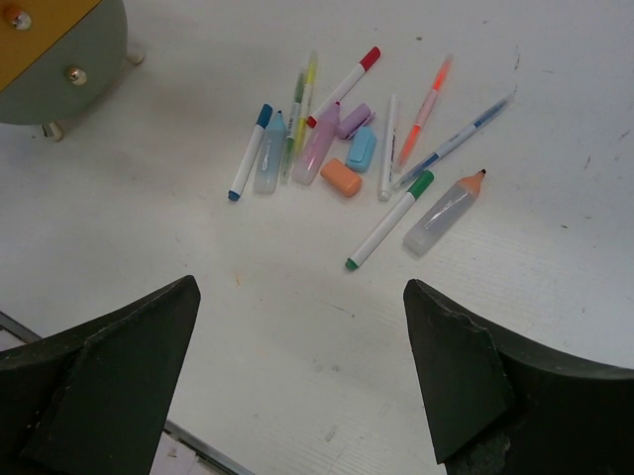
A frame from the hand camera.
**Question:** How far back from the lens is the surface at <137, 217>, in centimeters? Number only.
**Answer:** 45

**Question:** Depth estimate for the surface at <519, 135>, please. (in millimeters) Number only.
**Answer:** 374

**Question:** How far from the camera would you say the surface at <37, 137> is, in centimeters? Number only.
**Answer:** 53

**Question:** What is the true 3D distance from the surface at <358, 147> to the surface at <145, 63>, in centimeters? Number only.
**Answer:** 35

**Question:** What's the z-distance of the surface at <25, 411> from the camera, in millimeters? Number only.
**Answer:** 62

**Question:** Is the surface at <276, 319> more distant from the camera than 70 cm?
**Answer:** No

